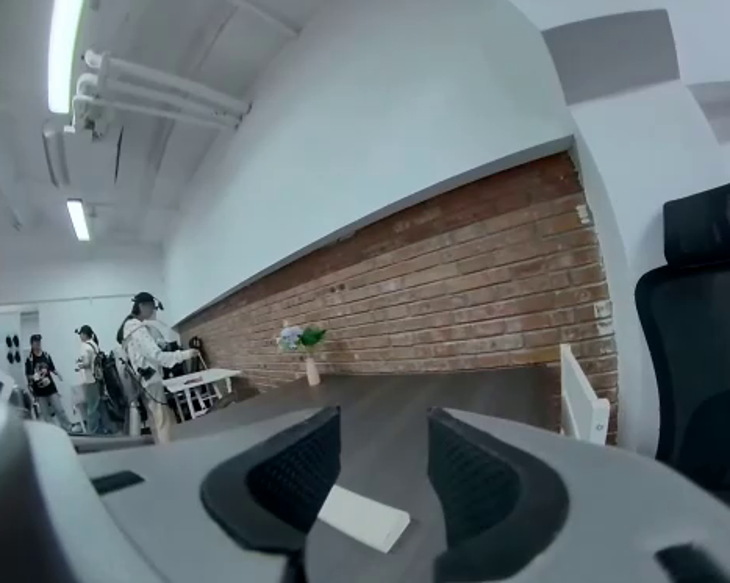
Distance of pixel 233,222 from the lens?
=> About 1677 mm.
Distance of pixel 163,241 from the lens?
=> About 4043 mm.
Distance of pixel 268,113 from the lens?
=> About 1361 mm.
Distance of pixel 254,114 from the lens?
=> About 1493 mm.
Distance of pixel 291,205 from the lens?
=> About 1197 mm.
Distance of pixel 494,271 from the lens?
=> About 751 mm.
